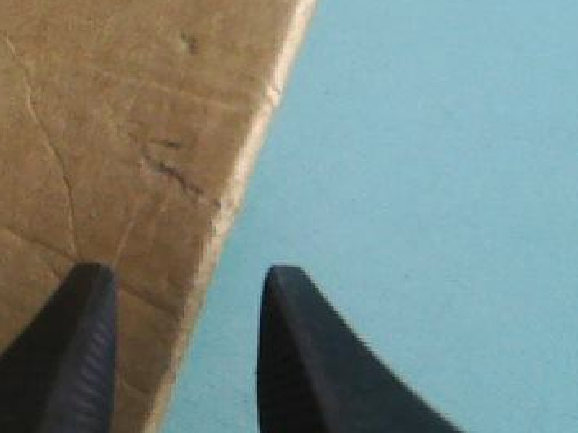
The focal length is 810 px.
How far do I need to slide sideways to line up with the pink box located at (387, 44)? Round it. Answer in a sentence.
I'd need a view that shows the pink box, and this one doesn't.
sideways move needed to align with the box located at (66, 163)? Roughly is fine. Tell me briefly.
Looks like 23 mm to the left.
